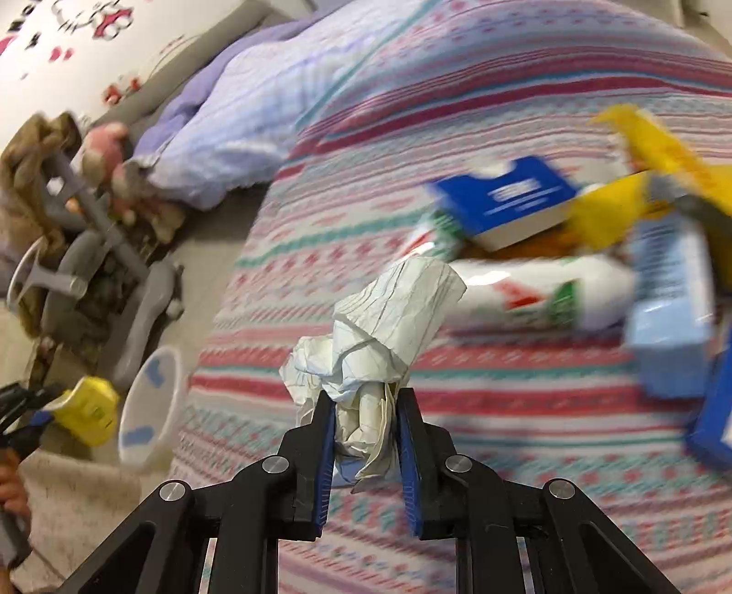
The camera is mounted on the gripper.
### What depth would a depth sensor at the camera report for the crumpled white paper wad located at (375, 329)? No need to be exact.
Estimated at 10 cm.

### depth from camera for the striped bedspread located at (458, 114)
No need to be exact.
It's roughly 30 cm from the lens.

